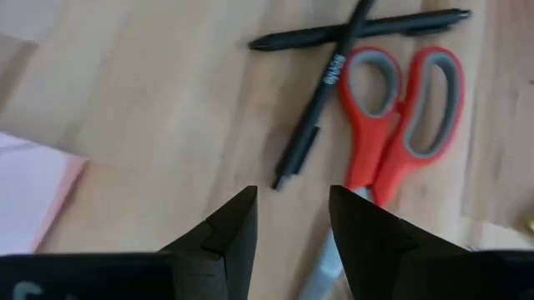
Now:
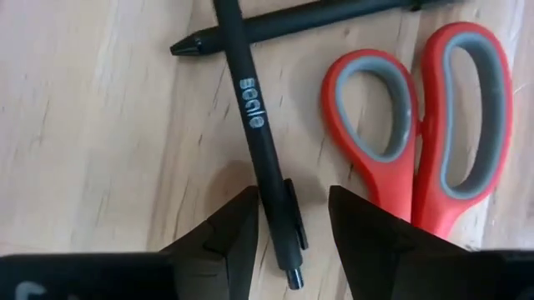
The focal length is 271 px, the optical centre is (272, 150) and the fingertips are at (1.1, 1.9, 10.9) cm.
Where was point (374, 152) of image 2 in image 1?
[367, 110]
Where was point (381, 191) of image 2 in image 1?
[363, 134]
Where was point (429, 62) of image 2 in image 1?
[415, 67]
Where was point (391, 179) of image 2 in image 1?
[372, 130]
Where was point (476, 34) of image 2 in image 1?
[446, 56]
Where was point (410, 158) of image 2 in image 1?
[389, 123]
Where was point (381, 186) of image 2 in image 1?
[364, 131]
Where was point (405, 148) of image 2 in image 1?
[387, 114]
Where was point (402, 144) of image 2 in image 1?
[386, 109]
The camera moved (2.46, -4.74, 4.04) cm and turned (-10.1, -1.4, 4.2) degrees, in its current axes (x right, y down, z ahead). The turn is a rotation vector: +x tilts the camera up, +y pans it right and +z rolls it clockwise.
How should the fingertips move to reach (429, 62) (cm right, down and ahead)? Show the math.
Same point in image 1: (415, 67)
Lens distortion: small
With the camera's turn undone = (415, 67) rotated by (10.1, 1.4, -4.2) degrees = (426, -2)
Disparity in y = -2 − 62 = -64 px
Pixels from centre = -2 − 150 = -152 px
Depth = (focal length × move down − pixels from centre × move ahead) ÷ disparity = (271 × (-4.74) − (-152) × 4.04) ÷ (-64) = (-1284.54 − (-614.08)) ÷ (-64) = -670.46 ÷ (-64) = 10.5 cm
Right of the camera = (x − centre x) × depth ÷ focal length = (429 − 272) × 10.5 ÷ 271 = 6.1 cm
Down from the camera = (y − centre y) × depth ÷ focal length = (62 − 150) × 10.5 ÷ 271 = -3.4 cm
Offset = (right, down, depth) − fingertips = (6.1, -3.4, 10.5) − (1.1, 1.9, 10.9) = (5.0, -5.3, -0.4) cm
Would the fingertips close on that exact spot? no
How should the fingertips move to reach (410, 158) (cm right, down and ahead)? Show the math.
Same point in image 1: (389, 123)
Lens distortion: small
With the camera's turn undone = (389, 123) rotated by (10.1, 1.4, -4.2) degrees = (397, 63)
Disparity in y = 63 − 158 = -95 px
Pixels from centre = 63 − 150 = -87 px
Depth = (focal length × move down − pixels from centre × move ahead) ÷ disparity = (271 × (-4.74) − (-87) × 4.04) ÷ (-95) = (-1284.54 − (-351.48)) ÷ (-95) = -933.06 ÷ (-95) = 9.8 cm
Right of the camera = (x − centre x) × depth ÷ focal length = (410 − 272) × 9.8 ÷ 271 = 5.0 cm
Down from the camera = (y − centre y) × depth ÷ focal length = (158 − 150) × 9.8 ÷ 271 = 0.3 cm
Offset = (right, down, depth) − fingertips = (5.0, 0.3, 9.8) − (1.1, 1.9, 10.9) = (3.9, -1.6, -1.1) cm
Would the fingertips close on that exact spot? no
